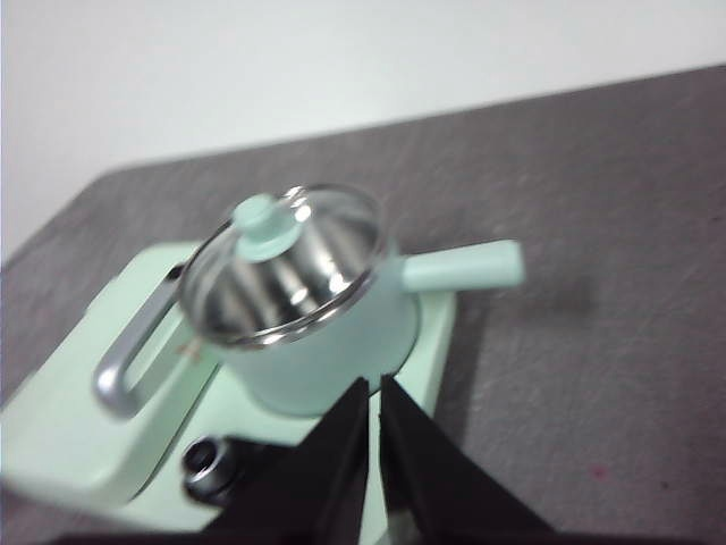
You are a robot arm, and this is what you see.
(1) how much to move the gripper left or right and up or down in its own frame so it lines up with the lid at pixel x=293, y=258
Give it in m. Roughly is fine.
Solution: It's 0.05 m to the left and 0.04 m down.
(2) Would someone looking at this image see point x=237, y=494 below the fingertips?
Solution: Yes.
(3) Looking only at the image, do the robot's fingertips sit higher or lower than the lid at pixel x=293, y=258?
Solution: The robot's fingertips are lower in the image.
